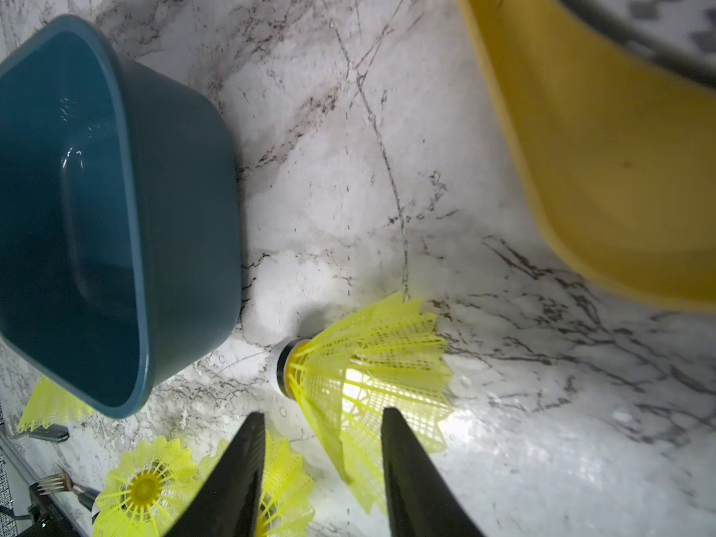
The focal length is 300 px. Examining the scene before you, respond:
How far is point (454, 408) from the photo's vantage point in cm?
13.0

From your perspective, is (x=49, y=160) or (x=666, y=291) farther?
(x=49, y=160)

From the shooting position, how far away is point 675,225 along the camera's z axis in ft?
0.305

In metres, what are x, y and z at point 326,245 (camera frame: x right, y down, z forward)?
(-0.016, -0.011, 0.144)

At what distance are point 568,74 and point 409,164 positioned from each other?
51mm

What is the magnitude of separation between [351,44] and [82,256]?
297mm

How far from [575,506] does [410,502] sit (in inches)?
3.33

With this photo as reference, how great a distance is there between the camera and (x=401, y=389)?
0.128 meters

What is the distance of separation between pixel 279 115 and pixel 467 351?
5.16 inches

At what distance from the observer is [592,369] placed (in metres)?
0.110

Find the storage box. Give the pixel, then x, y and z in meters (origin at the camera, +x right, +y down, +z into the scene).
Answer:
(180,209), at (-0.075, -0.023, 0.117)

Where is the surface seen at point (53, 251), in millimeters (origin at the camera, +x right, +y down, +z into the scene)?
(-277, -14, 240)

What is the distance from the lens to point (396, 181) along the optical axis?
0.125 m

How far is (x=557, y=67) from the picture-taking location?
9.6 centimetres

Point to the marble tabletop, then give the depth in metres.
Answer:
[366, 162], 0.129 metres

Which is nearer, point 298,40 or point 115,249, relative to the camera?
point 298,40

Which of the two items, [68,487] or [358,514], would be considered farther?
[68,487]

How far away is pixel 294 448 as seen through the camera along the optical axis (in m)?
0.173

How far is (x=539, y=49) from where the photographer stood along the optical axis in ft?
0.316
